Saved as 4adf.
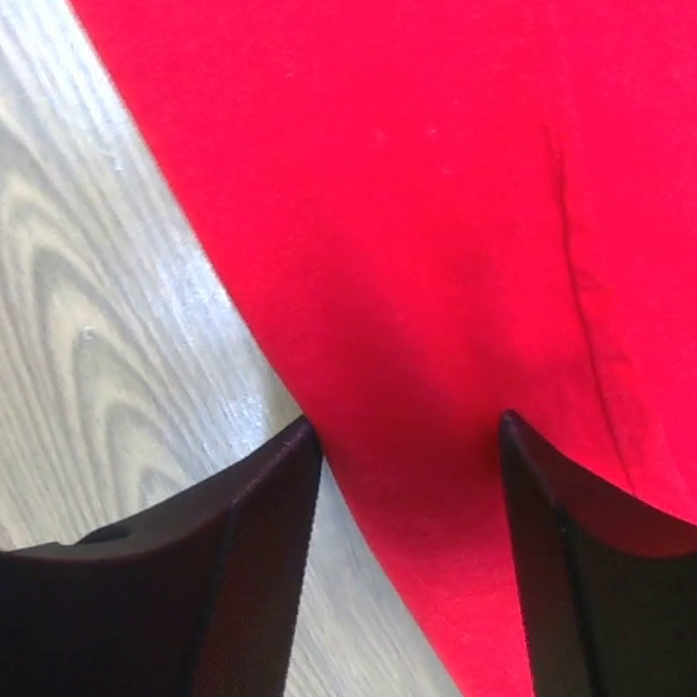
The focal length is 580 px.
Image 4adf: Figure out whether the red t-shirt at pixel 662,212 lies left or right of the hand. right
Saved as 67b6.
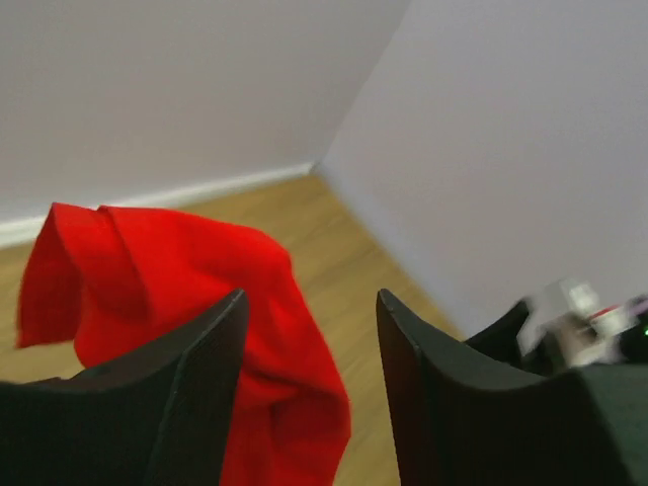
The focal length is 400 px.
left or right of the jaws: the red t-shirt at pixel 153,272 left
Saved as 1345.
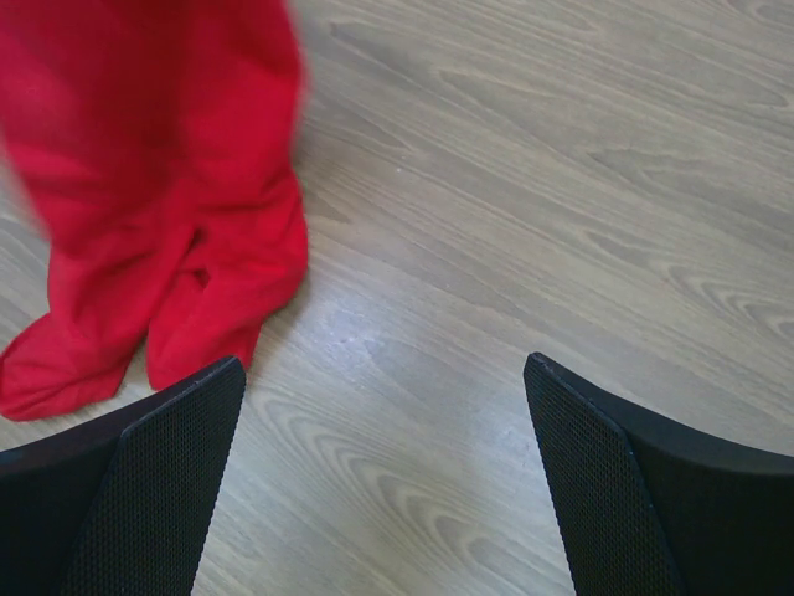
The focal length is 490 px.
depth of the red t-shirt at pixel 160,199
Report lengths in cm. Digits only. 31.6
